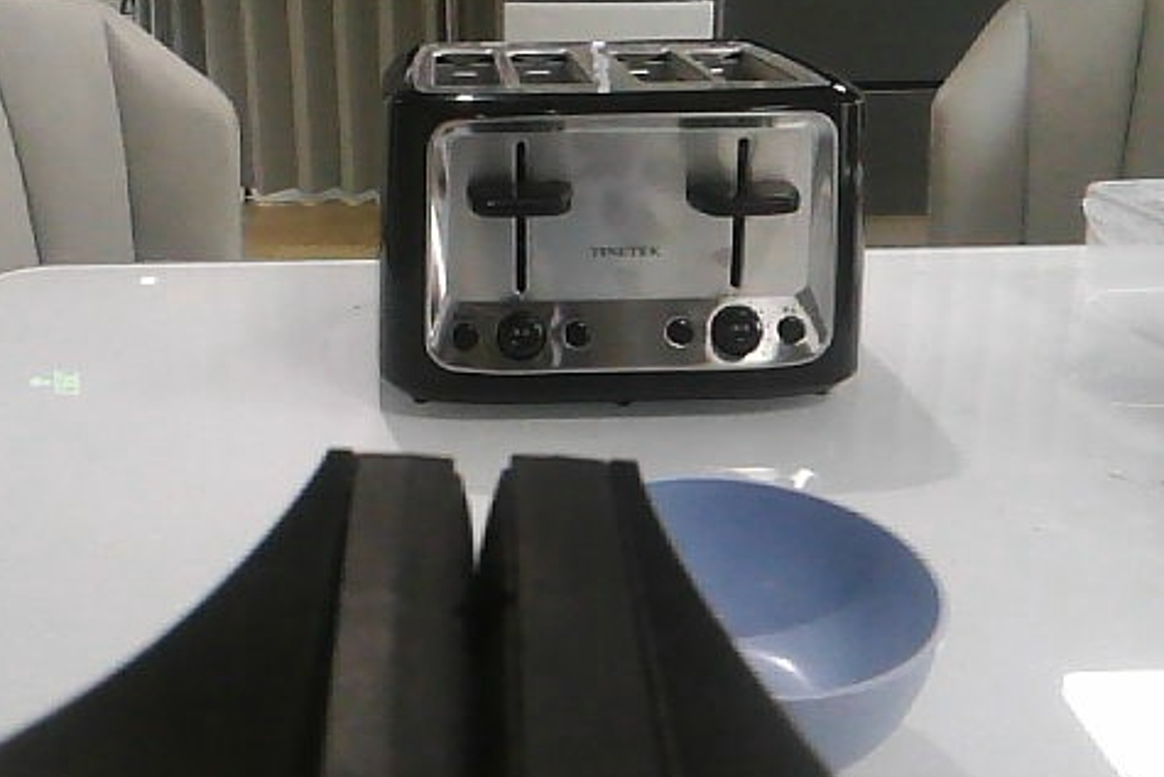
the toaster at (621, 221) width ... 25 cm.
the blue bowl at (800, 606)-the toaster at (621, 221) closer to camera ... The blue bowl.
